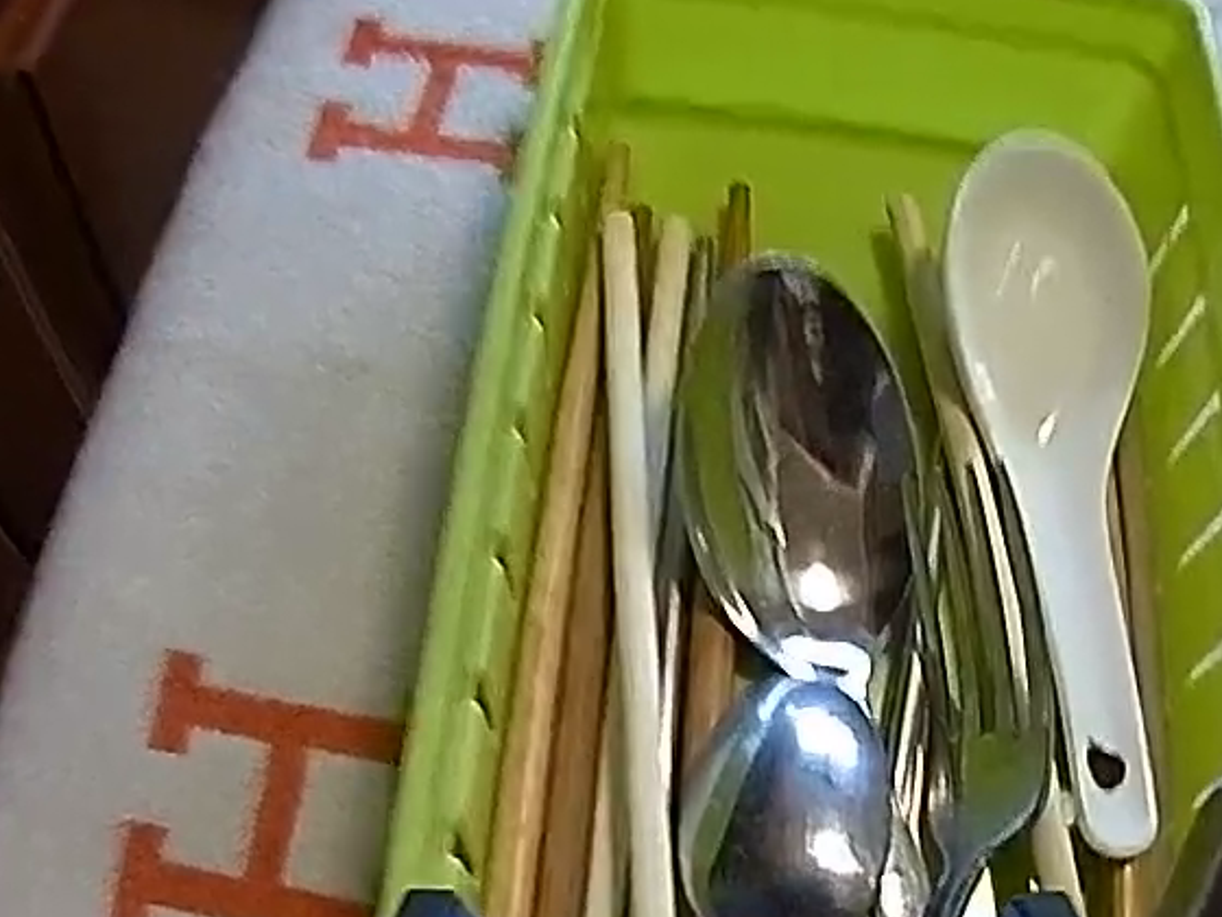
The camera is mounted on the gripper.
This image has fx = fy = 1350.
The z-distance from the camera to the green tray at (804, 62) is 25 cm.
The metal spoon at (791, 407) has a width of 4 cm.
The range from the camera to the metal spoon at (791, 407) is 20 cm.
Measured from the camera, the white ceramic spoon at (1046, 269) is 22 cm away.
